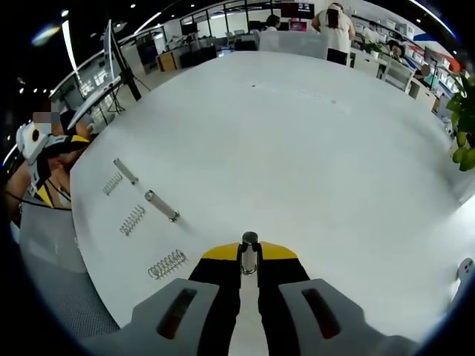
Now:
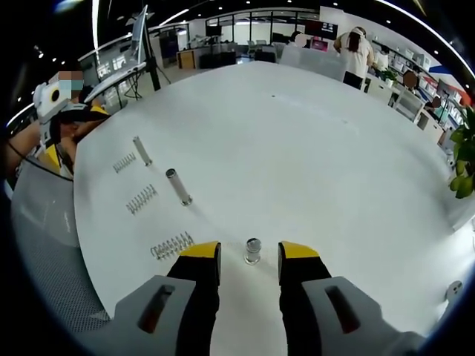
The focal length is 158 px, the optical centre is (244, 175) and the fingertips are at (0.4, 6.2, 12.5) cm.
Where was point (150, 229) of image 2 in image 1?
[144, 249]
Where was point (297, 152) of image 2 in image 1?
[285, 144]
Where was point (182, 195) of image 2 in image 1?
[168, 212]
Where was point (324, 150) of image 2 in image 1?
[314, 137]
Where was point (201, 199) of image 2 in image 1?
[188, 212]
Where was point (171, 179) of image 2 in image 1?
[151, 201]
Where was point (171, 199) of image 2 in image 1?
[159, 218]
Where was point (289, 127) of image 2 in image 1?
[273, 117]
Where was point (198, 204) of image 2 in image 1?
[186, 218]
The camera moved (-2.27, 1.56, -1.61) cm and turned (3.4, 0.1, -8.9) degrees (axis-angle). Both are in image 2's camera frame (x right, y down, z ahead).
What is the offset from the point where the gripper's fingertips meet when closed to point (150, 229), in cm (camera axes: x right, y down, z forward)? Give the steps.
Same point in image 1: (144, 249)
Lens distortion: too large to triangulate
Depth ≈ 16.8 cm
Right of the camera ≈ -12.1 cm
Down from the camera ≈ 7.0 cm
Offset = (right, down, depth) − fingertips = (-12.1, 7.0, 16.8) − (0.4, 6.2, 12.5) = (-12.5, 0.8, 4.3) cm
Would closing now pinch that exact spot? no
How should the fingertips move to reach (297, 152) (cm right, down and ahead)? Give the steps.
Same point in image 1: (285, 144)
Lens distortion: small
Corrected for the turn = (285, 144) rotated by (-3.4, -0.1, 8.9) degrees = (288, 160)
Parallax in x = 288 − 297 = -9 px, too small to triangulate
Depth ≈ 25.7 cm
Right of the camera ≈ 9.2 cm
Down from the camera ≈ -4.0 cm
Offset = (right, down, depth) − fingertips = (9.2, -4.0, 25.7) − (0.4, 6.2, 12.5) = (8.8, -10.2, 13.2) cm
Would closing now pinch that exact spot? no
